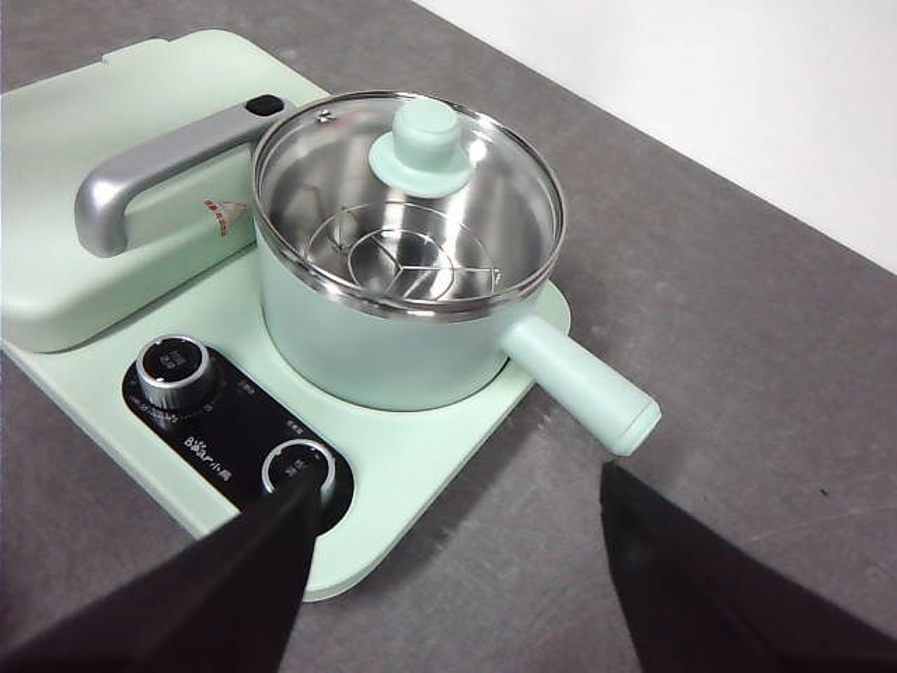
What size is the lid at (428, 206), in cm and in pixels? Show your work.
True size ≈ 15.3 cm
Edge pixels: (256, 195), (562, 215)
Apparent size = √((562 − 256)² + (215 − 195)²) = 307 px
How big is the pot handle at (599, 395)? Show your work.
True size ≈ 8.0 cm
Edge pixels: (521, 320), (644, 438)
Apparent size = √((644 − 521)² + (438 − 320)²) = 170 px
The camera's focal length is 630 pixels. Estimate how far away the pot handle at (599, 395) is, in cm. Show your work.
Distance = focal length × true size / apparent size = 630 × 8.0 / 170 = 29.6 cm
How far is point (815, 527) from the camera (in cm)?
41.2
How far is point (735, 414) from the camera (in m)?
0.46
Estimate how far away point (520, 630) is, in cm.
33.8
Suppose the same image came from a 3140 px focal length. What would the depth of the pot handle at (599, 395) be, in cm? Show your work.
Distance = focal length × true size / apparent size = 3140 × 8.0 / 170 = 147.8 cm
